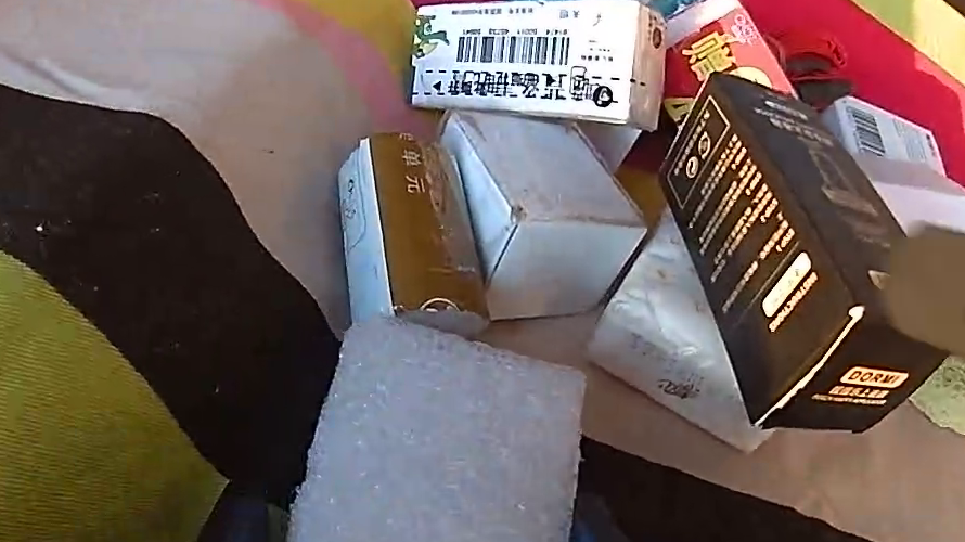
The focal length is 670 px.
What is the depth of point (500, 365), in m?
0.121
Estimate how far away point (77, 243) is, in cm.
9.8
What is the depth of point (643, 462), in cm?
14.6
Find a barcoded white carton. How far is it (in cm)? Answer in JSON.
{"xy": [581, 60], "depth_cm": 15.5}
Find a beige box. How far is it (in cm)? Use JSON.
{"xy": [557, 231], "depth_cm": 14.6}
